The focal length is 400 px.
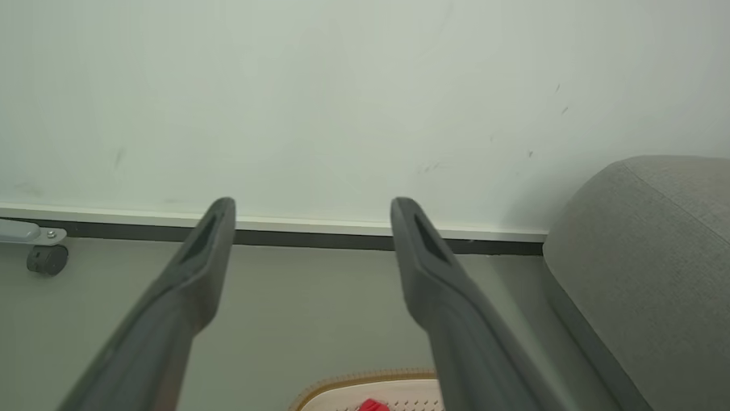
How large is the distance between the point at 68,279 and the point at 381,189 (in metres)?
0.592

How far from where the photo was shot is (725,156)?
2.888 feet

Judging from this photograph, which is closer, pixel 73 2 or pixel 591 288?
pixel 73 2

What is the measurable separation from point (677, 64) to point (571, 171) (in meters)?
0.251

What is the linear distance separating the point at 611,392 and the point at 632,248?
0.755ft

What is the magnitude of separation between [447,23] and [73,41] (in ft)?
1.874

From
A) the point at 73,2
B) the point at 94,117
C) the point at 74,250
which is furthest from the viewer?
the point at 74,250

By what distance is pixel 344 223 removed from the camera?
0.790 m

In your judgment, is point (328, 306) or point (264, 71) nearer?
point (264, 71)

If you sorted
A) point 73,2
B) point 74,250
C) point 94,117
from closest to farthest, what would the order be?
1. point 73,2
2. point 94,117
3. point 74,250

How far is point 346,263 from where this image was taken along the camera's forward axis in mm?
803

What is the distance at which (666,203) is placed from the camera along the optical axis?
58.1 centimetres

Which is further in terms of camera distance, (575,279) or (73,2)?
(575,279)

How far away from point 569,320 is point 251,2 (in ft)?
2.391

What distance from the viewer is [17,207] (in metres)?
0.627

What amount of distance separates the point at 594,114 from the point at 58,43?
3.007 feet

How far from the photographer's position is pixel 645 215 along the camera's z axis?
0.593 meters

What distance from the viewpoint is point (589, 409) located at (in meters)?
0.652

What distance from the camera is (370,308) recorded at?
726 millimetres

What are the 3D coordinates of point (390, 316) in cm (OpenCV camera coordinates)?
(4.5, 20.1, 72.0)

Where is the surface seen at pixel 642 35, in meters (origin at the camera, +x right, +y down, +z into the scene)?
(0.466, -0.287, 0.695)

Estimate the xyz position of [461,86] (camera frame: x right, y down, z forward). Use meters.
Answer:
(0.164, -0.201, 0.684)

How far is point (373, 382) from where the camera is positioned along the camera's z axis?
0.452 m
